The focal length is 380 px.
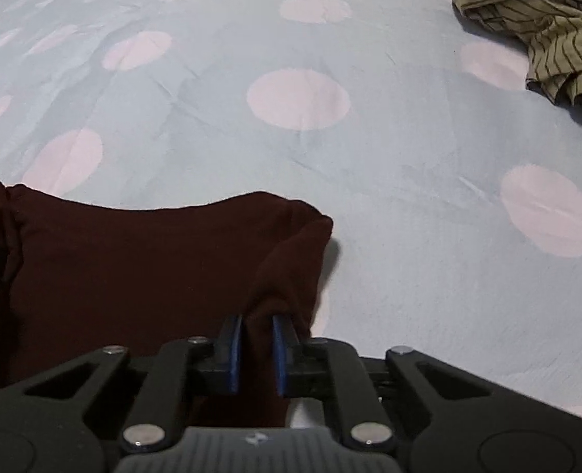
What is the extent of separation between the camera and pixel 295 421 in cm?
13.4

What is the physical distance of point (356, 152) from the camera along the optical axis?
0.226m

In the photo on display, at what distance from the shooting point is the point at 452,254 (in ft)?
0.605

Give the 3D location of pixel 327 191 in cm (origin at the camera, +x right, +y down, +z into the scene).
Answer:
(2.0, -2.5, 21.2)

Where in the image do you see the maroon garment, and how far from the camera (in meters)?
[142, 281], 0.185 meters

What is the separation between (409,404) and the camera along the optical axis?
7.2 cm

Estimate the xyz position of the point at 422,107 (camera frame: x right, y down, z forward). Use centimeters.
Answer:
(9.1, -8.7, 24.4)

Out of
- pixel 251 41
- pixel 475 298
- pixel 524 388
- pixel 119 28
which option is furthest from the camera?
pixel 119 28

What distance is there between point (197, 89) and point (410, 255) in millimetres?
198

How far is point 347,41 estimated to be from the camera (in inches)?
11.60

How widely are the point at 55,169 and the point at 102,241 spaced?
9.5 cm

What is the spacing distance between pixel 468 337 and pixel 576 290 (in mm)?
73

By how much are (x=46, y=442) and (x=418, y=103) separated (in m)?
0.268

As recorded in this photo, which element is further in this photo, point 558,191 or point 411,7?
point 411,7

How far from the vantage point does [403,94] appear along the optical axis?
0.828ft

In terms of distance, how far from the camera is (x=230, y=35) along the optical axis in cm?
31.7

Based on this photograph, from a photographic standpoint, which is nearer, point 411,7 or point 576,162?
point 576,162

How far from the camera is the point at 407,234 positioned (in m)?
0.193

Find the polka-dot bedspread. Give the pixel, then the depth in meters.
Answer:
(317, 38), 0.300 meters
